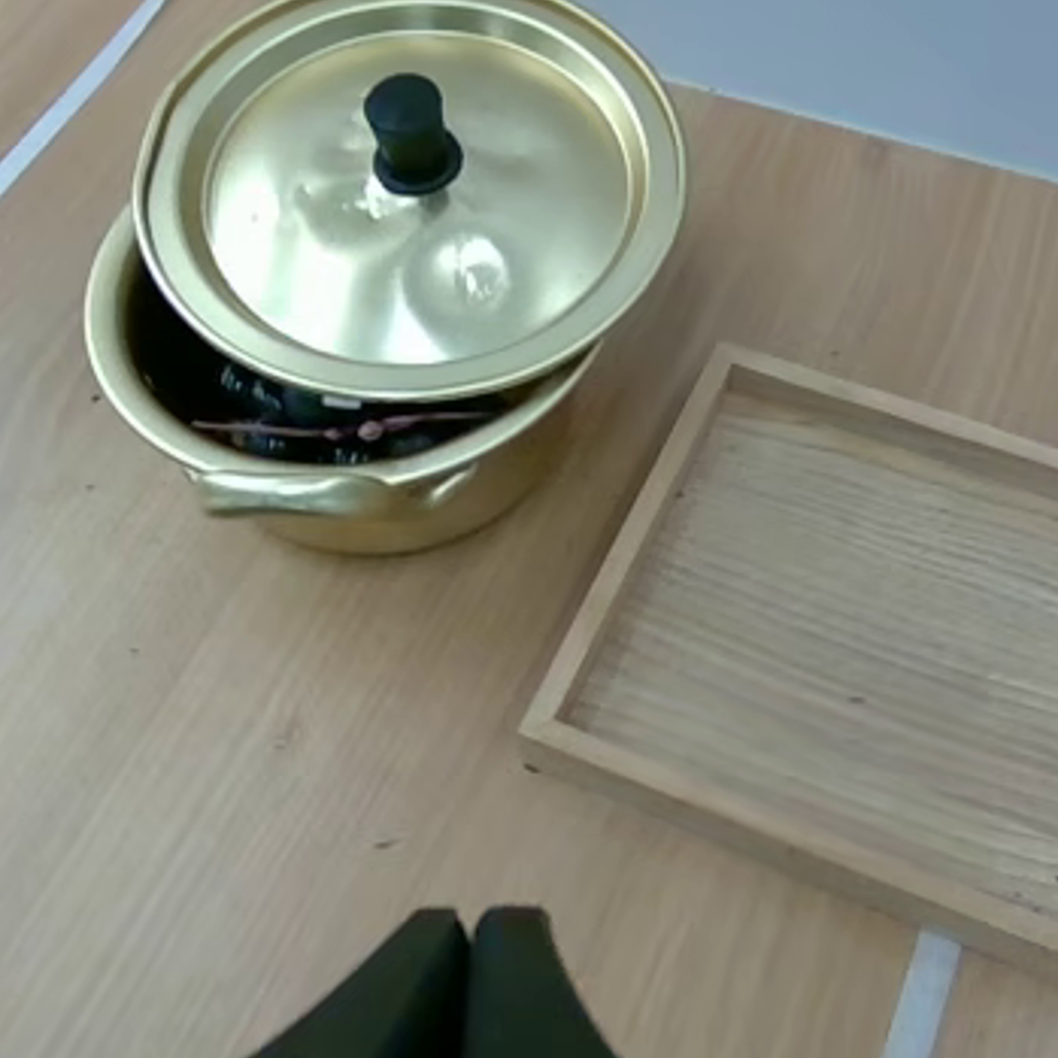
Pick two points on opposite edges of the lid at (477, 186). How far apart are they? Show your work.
Physical size ≈ 16.4 cm
Edges: (134, 186), (683, 186)
Size in the image = 683 - 134 = 549 px
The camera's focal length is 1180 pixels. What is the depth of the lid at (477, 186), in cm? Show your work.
Depth = focal length · physical size / size in the image = 1180 · 16.4 / 549 = 35.2 cm
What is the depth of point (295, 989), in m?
0.333
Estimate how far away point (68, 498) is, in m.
0.413
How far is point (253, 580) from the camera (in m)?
0.395
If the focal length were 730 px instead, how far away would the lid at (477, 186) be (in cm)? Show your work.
Depth = focal length · physical size / size in the image = 730 · 16.4 / 549 = 21.8 cm
